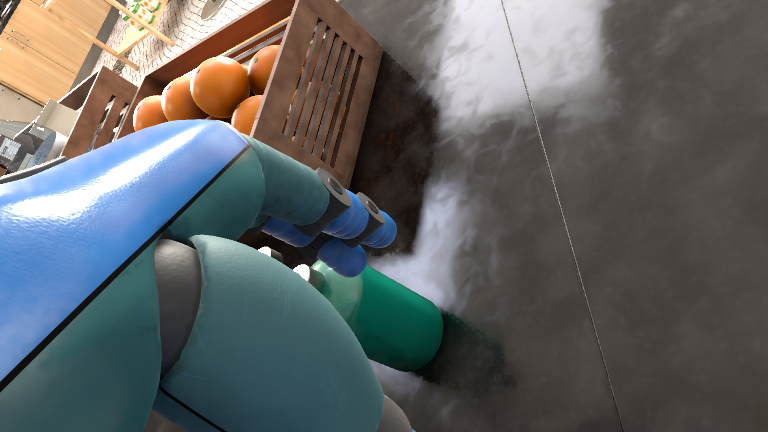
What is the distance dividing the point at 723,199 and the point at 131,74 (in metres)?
5.20

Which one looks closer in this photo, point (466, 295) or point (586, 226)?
point (586, 226)

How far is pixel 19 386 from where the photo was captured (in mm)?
55

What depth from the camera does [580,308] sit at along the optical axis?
41.6 cm

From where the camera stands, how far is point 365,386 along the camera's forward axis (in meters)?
0.10

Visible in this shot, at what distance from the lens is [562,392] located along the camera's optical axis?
1.305 ft

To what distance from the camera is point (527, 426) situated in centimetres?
40.3

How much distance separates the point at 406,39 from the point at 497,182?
0.29 m

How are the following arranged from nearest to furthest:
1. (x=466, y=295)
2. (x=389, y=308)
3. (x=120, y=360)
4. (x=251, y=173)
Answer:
(x=120, y=360) < (x=251, y=173) < (x=389, y=308) < (x=466, y=295)

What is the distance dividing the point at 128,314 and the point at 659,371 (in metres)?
0.37

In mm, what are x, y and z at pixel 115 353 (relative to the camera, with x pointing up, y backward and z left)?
(-16, -66, 31)

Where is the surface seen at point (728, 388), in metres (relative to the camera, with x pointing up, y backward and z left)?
(-0.102, -0.335, -0.204)

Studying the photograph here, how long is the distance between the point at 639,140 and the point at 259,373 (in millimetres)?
431

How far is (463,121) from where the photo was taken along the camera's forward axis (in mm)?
586

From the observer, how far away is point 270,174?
5.67 inches

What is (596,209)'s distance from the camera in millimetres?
443

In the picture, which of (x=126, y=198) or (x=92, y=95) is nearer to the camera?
(x=126, y=198)

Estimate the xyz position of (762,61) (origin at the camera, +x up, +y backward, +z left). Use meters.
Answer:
(0.112, -0.408, -0.273)

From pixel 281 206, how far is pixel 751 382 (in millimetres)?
315

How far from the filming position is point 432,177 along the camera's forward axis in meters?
0.58

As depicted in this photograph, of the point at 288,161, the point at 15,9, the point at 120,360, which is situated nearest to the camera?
the point at 120,360

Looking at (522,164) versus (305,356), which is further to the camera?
(522,164)

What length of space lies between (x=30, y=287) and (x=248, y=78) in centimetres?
66.9
